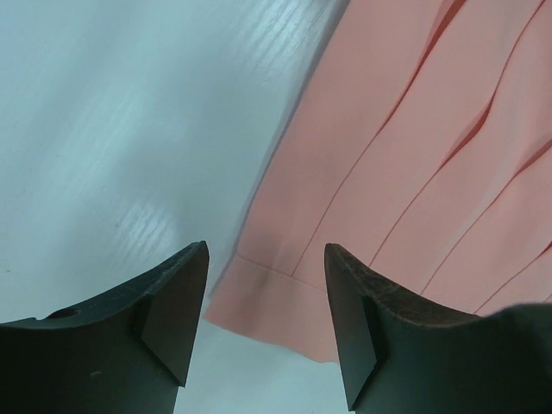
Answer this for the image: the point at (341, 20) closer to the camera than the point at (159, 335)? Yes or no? No.
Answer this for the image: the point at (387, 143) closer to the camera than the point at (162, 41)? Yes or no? No.
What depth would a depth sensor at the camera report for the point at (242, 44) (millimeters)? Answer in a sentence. In this image, the depth of the point at (242, 44) is roughly 164 millimeters.
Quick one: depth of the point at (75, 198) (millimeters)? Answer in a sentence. From the look of it, the point at (75, 198) is 169 millimeters from the camera.
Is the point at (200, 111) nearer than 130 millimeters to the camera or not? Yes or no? No.
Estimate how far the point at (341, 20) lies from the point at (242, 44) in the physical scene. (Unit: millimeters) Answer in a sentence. The 3D distance between the point at (242, 44) and the point at (341, 20) comes to 51 millimeters.
